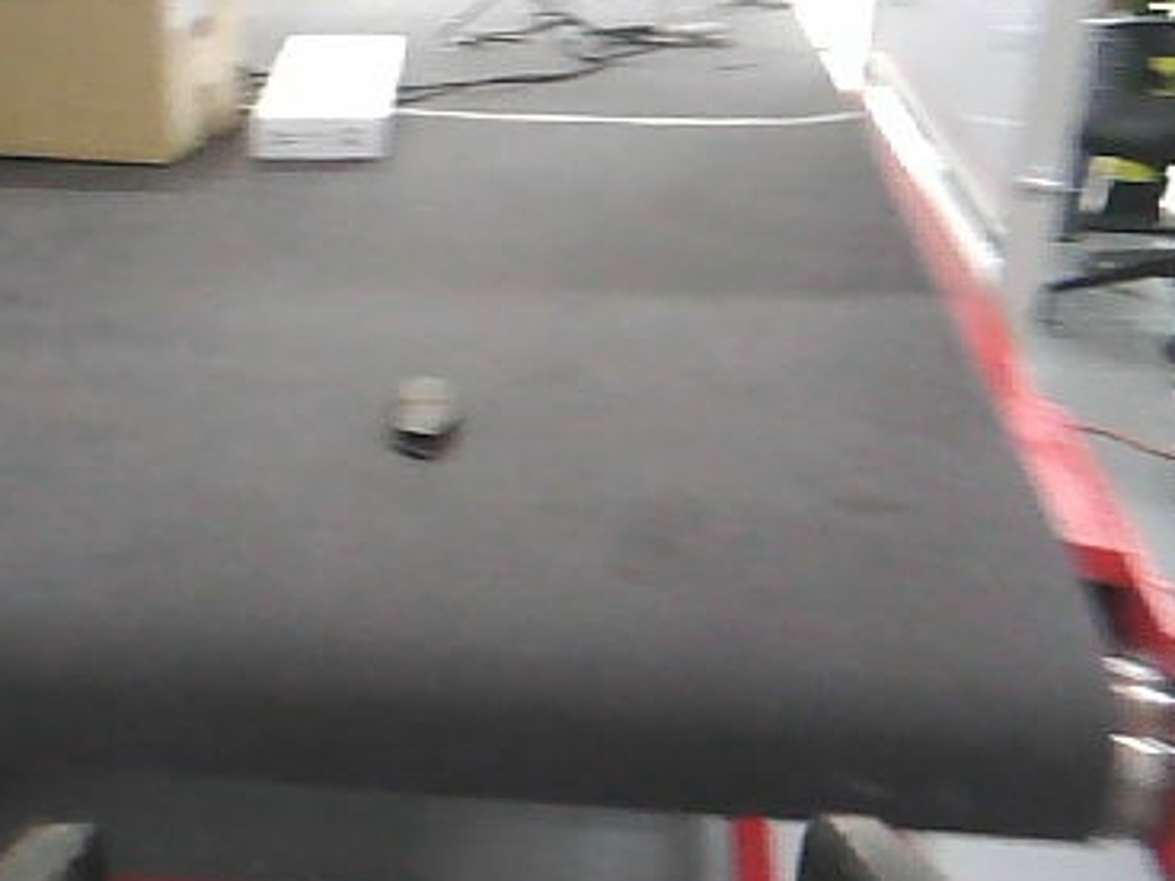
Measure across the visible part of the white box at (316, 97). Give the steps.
Actual span ~ 15.0 cm
Edge pixels: (260, 97), (394, 97)
Span in pixels = 394 - 260 = 134 px
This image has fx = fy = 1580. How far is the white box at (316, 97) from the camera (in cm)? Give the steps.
Depth = focal length * actual span / span in pixels = 1580 * 15.0 / 134 = 176.9 cm
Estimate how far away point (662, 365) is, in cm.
109.5
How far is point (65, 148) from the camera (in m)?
1.686
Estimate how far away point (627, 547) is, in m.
0.835
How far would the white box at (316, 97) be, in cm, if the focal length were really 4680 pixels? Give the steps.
Depth = focal length * actual span / span in pixels = 4680 * 15.0 / 134 = 523.9 cm
